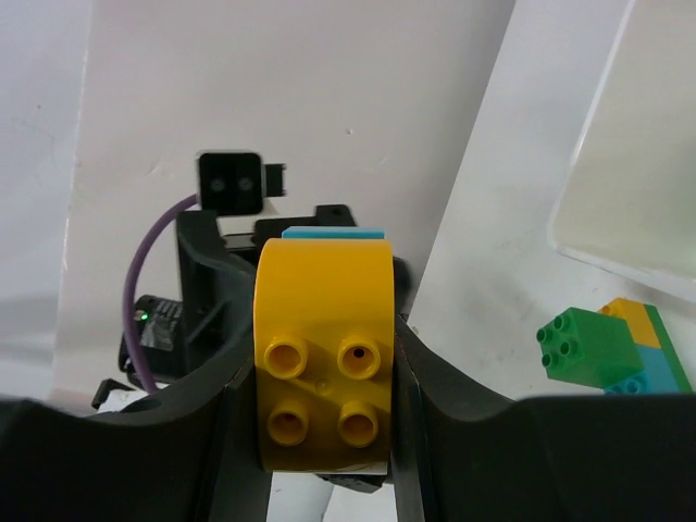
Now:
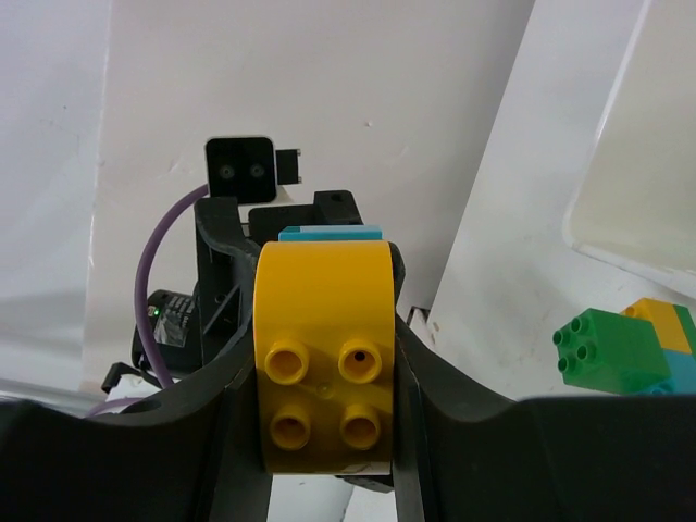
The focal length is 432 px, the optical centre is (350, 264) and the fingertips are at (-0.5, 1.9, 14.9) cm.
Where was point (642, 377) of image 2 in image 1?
[618, 370]
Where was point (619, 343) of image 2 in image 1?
[597, 339]
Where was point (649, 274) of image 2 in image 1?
[629, 274]
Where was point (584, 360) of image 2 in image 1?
[566, 355]
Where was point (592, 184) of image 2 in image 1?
[574, 192]
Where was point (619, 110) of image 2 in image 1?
[599, 123]
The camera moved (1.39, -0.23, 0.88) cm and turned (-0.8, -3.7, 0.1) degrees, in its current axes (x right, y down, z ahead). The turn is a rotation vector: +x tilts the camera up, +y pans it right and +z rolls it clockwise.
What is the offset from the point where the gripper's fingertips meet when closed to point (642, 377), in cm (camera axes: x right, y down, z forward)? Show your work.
Same point in image 1: (618, 370)
Lens distortion: small
Without the rotation = (618, 370) rotated by (0.8, 3.7, -0.1) degrees = (657, 368)
Parallax in x = 657 - 642 = 15 px
Pixels from centre = 657 - 350 = 307 px
Depth = (focal length · move right - pixels from centre · move ahead) / parallax = (432 · 1.39 - 307 · 0.88) / 15 = (600.48 - 270.16) / 15 = 330.32 / 15 = 22.0 cm
Right of the camera ≈ 15.1 cm
Down from the camera ≈ 5.9 cm
Offset = (right, down, depth) - fingertips = (15.1, 5.9, 22.0) - (-0.5, 1.9, 14.9) = (15.6, 4.0, 7.1) cm
Would closing now pinch that exact spot? no
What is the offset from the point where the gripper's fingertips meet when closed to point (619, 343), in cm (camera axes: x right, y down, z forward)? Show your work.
Same point in image 1: (597, 339)
Lens distortion: small
Without the rotation = (597, 339) rotated by (0.8, 3.7, -0.1) degrees = (635, 335)
Parallax in x = 635 - 619 = 16 px
Pixels from centre = 635 - 350 = 285 px
Depth = (focal length · move right - pixels from centre · move ahead) / parallax = (432 · 1.39 - 285 · 0.88) / 16 = (600.48 - 250.8) / 16 = 349.68 / 16 = 21.9 cm
Right of the camera ≈ 13.9 cm
Down from the camera ≈ 4.0 cm
Offset = (right, down, depth) - fingertips = (13.9, 4.0, 21.9) - (-0.5, 1.9, 14.9) = (14.4, 2.1, 7.0) cm
Would closing now pinch that exact spot? no
